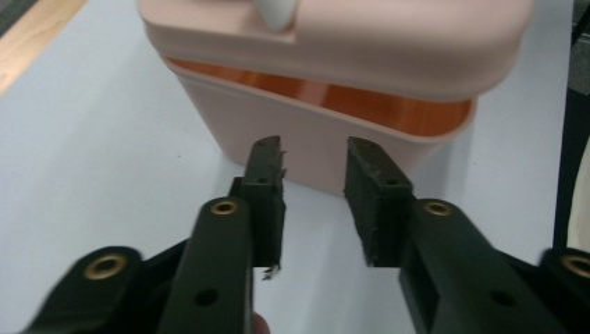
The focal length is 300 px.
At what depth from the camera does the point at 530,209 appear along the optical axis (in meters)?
0.249

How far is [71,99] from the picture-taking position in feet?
0.950

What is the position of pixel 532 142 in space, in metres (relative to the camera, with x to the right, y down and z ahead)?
(0.215, -0.022, 0.272)

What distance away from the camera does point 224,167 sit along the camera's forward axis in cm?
26.2

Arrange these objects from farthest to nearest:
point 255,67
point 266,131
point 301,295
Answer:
point 301,295 → point 266,131 → point 255,67

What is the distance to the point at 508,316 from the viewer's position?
47mm

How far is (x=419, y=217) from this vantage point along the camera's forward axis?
0.073 meters

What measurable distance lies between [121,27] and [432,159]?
34.5 centimetres

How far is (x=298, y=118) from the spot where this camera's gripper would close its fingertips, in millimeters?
50

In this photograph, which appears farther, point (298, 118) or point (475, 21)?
point (298, 118)

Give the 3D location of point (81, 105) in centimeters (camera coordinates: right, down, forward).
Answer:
(-20.5, -6.0, 28.7)

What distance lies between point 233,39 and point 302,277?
0.576 ft

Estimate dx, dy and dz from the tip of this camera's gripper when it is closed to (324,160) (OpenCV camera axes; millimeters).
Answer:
(14, 1, 83)

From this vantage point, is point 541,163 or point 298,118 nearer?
point 298,118

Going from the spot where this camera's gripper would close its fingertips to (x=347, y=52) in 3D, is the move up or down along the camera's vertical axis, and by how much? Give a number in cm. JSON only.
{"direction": "up", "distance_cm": 3.5}

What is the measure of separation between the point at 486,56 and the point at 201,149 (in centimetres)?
22.7

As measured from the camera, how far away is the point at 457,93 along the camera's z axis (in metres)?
0.105

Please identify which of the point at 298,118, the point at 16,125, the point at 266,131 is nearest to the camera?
the point at 298,118

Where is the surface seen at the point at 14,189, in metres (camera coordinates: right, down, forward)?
(-0.239, 0.019, 0.255)

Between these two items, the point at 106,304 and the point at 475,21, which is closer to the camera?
the point at 106,304

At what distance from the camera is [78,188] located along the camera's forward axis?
255 mm

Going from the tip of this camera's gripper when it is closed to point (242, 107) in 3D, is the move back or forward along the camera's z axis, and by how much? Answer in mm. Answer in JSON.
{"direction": "forward", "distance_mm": 55}

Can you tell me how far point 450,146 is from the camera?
0.882 ft

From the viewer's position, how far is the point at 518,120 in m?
0.280

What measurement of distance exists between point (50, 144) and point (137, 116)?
79mm

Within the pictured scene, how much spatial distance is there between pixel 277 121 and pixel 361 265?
134 millimetres

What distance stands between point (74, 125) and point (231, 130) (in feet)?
0.602
